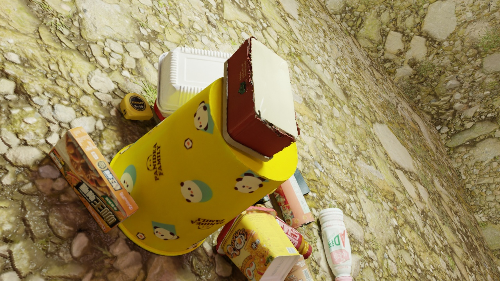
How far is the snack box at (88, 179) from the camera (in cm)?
54.3
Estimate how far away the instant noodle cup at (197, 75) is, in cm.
69.0
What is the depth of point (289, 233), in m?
0.781
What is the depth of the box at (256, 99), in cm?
50.4
